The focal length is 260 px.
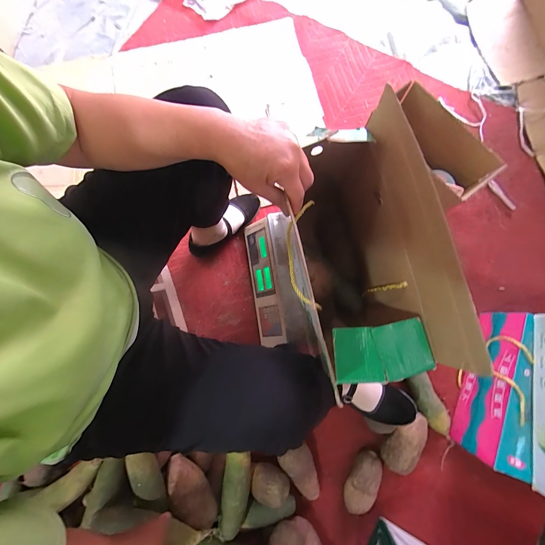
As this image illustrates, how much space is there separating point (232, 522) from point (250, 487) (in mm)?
75

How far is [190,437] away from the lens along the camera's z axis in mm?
292

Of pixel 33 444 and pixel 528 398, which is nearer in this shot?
pixel 33 444

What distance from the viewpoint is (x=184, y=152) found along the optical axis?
0.28 m

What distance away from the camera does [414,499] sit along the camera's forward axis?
2.078 feet

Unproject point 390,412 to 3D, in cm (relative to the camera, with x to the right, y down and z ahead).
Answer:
(25.9, 30.7, 56.3)

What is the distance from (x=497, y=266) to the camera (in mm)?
730

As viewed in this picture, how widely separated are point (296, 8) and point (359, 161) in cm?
89.8

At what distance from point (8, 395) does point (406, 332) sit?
39.4 centimetres

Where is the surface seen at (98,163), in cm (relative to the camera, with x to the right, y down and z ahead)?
(-21.0, -13.1, 31.0)

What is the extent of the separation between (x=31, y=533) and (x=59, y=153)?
1.142 ft

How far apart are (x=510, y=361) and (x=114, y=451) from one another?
0.78 m

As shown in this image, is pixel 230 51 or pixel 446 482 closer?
pixel 446 482

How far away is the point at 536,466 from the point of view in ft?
1.66

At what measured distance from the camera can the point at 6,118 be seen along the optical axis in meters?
0.22

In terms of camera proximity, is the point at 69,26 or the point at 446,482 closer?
the point at 446,482

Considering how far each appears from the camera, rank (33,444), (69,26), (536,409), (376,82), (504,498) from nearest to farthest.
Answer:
(33,444), (536,409), (504,498), (376,82), (69,26)

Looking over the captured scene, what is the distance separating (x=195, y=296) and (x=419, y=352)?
56.9 centimetres

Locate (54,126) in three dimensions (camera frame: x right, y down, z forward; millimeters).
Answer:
(-220, -147, 260)

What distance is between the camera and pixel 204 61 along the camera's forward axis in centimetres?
89.1

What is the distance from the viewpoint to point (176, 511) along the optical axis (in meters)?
0.52

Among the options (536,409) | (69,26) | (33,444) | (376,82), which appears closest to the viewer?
(33,444)

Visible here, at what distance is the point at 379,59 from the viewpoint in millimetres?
861
